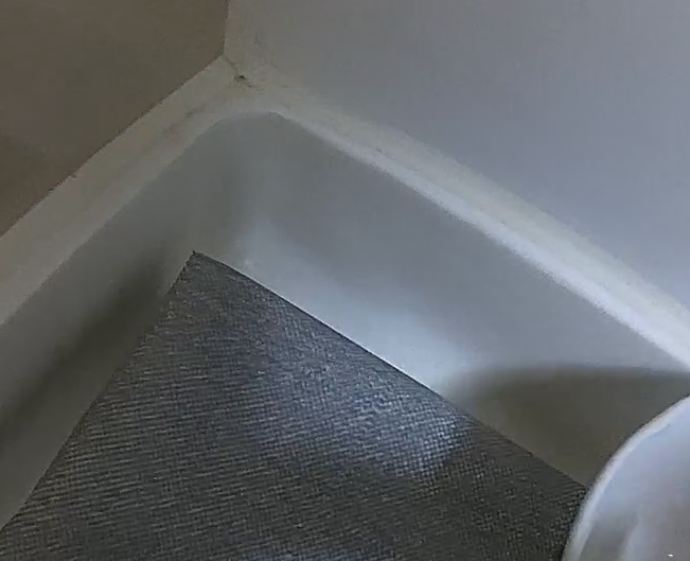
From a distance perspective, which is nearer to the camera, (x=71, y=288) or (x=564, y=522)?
(x=71, y=288)

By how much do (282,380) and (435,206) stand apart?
0.054 m

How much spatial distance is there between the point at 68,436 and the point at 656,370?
0.138m

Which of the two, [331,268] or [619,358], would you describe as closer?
[619,358]

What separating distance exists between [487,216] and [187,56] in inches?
3.02

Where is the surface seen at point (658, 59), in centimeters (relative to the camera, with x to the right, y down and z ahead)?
(5.8, -4.3, 13.5)

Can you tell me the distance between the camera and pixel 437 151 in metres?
0.177

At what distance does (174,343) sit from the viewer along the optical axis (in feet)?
0.588

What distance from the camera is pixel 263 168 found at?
0.619ft

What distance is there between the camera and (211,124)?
176 millimetres

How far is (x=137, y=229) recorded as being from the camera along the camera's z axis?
0.552 ft

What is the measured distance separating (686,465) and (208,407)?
0.352ft

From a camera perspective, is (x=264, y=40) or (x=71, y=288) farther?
(x=264, y=40)

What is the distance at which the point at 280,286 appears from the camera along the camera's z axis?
0.204m

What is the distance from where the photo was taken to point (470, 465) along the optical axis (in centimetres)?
18.2

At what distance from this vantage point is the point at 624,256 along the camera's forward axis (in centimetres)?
16.9

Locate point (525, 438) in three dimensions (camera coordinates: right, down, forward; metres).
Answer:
(0.046, 0.039, 0.193)

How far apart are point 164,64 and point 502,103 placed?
2.85 inches

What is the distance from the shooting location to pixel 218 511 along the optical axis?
163 mm

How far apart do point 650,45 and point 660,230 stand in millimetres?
44

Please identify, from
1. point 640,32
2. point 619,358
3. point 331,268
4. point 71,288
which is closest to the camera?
point 640,32

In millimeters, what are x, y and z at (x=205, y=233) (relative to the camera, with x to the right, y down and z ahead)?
(-35, -12, 193)

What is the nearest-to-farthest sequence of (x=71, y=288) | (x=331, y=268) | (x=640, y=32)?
(x=640, y=32), (x=71, y=288), (x=331, y=268)
